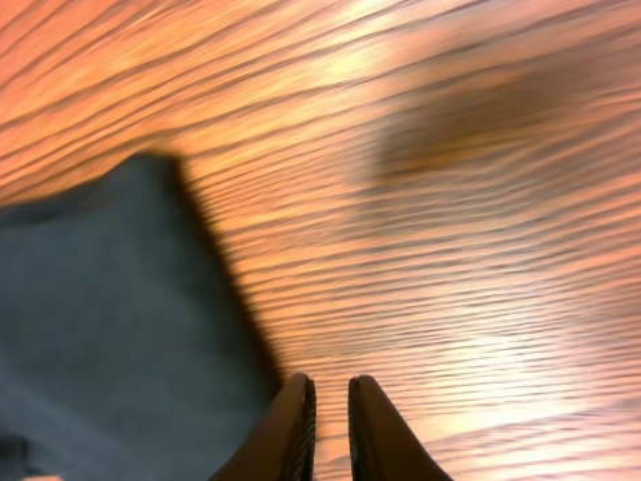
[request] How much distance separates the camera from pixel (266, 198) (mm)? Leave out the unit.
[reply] 147
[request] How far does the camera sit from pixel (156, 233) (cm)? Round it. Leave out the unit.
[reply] 16
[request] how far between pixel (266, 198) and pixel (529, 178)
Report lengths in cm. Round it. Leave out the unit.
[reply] 8
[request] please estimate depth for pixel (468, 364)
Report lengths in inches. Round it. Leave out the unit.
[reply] 6
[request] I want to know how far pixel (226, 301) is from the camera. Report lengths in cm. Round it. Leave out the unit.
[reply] 17
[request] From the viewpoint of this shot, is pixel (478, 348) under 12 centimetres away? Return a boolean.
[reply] False
